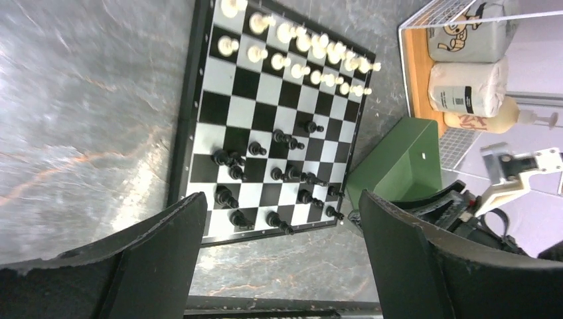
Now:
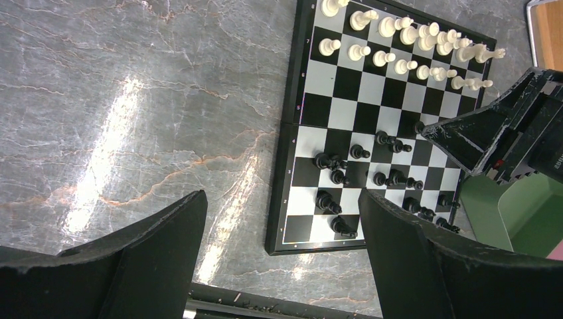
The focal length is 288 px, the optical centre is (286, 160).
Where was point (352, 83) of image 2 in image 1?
[251, 83]
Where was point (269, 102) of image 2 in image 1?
[164, 97]
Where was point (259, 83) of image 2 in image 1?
[153, 76]
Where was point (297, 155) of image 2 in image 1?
[195, 151]
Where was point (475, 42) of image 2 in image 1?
[359, 55]
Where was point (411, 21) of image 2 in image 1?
[306, 30]
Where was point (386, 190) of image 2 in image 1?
[283, 184]
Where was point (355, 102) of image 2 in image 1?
[253, 102]
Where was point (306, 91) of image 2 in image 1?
[204, 88]
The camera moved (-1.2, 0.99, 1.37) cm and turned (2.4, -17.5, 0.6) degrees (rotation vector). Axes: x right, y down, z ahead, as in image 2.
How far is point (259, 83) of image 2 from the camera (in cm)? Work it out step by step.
Same point in image 1: (153, 76)
Lens distortion: small
Corrected for the turn = (153, 76) rotated by (-2.4, 17.5, -0.6) degrees = (249, 96)
Parallax in y = 96 − 83 = 13 px
Pixels from centre = 96 − 160 = -64 px
Depth = (focal length × move down − pixels from centre × move ahead) ÷ parallax = (288 × 0.99 − (-64) × 1.37) ÷ 13 = (285.12 − (-87.68)) ÷ 13 = 372.8 ÷ 13 = 28.7 cm
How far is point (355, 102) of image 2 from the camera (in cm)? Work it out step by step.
Same point in image 1: (253, 102)
Lens distortion: small
Corrected for the turn = (253, 102) rotated by (-2.4, 17.5, -0.6) degrees = (341, 114)
Parallax in x = 341 − 355 = -14 px
Pixels from centre = 341 − 286 = 55 px
Depth = (focal length × move right − pixels from centre × move ahead) ÷ parallax = (288 × (-1.2) − 55 × 1.37) ÷ (-14) = (-345.6 − 75.35) ÷ (-14) = -420.95 ÷ (-14) = 30.1 cm
